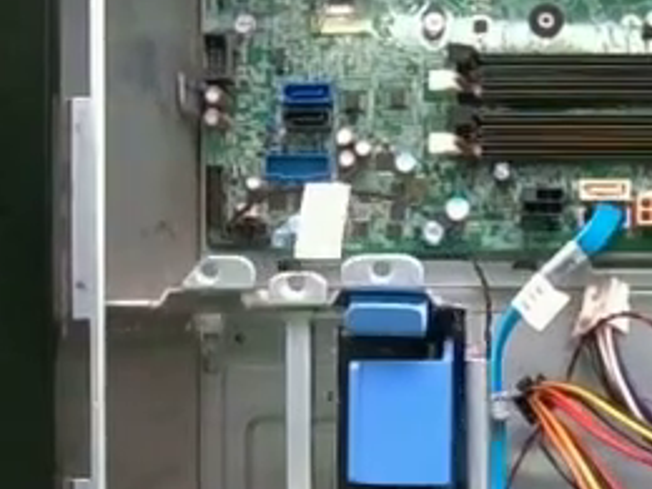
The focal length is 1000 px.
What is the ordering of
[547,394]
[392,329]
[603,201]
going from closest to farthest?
[392,329] < [547,394] < [603,201]

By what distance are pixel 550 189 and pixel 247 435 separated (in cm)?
14.2

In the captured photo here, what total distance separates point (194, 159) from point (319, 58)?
5.6cm

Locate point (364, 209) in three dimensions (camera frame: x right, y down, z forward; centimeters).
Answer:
(1.4, -1.2, 35.2)

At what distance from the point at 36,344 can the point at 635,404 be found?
19.7 centimetres

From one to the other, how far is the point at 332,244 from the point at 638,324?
0.13 m

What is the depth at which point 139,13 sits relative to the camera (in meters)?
0.31

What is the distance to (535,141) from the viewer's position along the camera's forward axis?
0.34m

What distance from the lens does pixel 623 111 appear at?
337mm

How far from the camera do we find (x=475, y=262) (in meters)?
0.35

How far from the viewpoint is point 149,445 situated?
308 mm

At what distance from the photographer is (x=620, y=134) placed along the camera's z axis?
0.34 metres

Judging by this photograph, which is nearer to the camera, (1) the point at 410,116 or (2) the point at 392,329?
(2) the point at 392,329

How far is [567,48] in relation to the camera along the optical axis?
346 millimetres

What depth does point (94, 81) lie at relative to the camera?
210 millimetres

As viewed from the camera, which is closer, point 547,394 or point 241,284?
point 241,284

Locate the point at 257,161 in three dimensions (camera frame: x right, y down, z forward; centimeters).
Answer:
(-2.3, -2.8, 35.9)

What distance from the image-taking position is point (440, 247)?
34.8cm

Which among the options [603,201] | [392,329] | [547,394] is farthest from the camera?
[603,201]

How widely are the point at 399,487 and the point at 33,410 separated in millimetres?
75

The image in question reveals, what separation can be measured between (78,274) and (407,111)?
0.566ft

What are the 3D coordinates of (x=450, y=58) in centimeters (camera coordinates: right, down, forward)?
(4.2, -6.2, 33.6)

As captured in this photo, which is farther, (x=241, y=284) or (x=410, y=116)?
(x=410, y=116)
